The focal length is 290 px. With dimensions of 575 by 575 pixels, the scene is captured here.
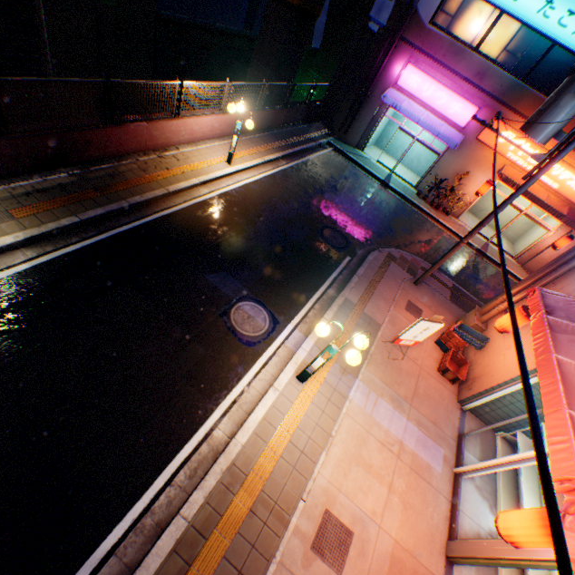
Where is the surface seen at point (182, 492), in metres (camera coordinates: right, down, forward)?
(-1.77, 3.47, 4.92)

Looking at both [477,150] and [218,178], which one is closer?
[218,178]

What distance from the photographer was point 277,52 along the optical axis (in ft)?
48.3

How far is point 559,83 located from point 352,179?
10311 millimetres

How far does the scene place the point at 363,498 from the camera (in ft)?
19.1

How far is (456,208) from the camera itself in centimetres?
1822

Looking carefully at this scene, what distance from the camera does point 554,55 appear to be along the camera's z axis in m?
13.5

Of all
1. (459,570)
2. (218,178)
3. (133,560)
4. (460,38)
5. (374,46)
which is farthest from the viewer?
(374,46)

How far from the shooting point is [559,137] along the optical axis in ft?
24.9

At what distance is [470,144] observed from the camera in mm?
16349

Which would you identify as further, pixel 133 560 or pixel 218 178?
pixel 218 178

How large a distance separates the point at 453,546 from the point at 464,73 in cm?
1937

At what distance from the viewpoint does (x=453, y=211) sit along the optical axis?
18.4m

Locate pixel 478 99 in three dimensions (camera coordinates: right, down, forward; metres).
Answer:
(9.92, -9.78, 15.05)

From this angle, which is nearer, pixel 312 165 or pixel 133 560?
pixel 133 560

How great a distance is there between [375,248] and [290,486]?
969cm

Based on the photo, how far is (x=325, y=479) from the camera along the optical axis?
577 cm

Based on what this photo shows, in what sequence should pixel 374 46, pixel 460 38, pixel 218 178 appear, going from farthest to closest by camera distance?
1. pixel 374 46
2. pixel 460 38
3. pixel 218 178

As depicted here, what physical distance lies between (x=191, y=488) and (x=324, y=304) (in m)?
5.80

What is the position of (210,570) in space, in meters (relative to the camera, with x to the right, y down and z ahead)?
(-1.14, 4.21, 4.33)

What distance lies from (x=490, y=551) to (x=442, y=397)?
3.73 m

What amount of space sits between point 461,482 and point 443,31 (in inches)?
784

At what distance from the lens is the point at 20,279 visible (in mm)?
6012
